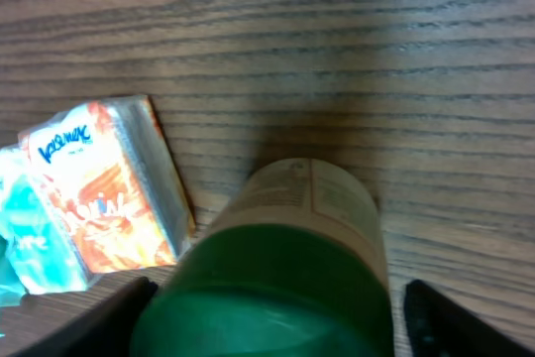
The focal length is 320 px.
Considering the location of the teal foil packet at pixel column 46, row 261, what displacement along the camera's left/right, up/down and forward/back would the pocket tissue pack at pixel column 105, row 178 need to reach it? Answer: 1.6in to the left / 1.6in down / 0.8in forward
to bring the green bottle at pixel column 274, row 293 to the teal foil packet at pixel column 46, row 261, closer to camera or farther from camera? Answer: farther
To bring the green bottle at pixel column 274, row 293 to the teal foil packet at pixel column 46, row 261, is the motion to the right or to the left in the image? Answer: left
